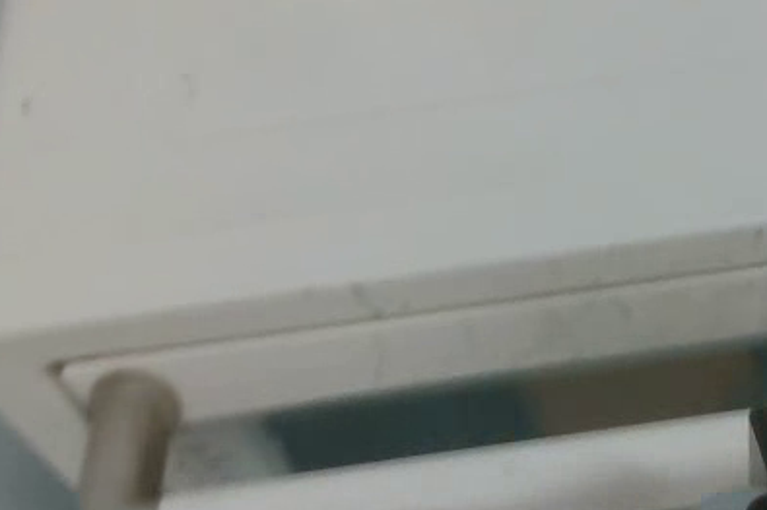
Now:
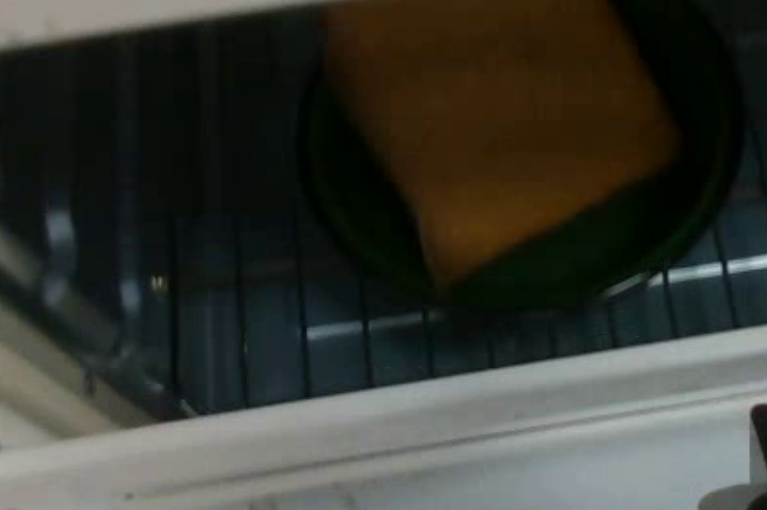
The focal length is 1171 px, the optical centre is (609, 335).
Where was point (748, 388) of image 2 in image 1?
out of view
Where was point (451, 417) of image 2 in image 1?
out of view
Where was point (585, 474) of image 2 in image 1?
out of view
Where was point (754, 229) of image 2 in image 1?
out of view
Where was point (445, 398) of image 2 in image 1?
out of view
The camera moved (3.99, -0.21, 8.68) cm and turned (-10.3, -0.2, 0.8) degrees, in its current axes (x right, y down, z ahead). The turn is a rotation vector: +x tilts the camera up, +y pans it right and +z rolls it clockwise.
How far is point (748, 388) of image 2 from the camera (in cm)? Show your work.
Same point in image 1: out of view, so can't triangulate
Estimated depth: about 40.3 cm
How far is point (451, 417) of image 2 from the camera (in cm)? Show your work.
Same point in image 1: out of view, so can't triangulate
Estimated depth: about 38.5 cm
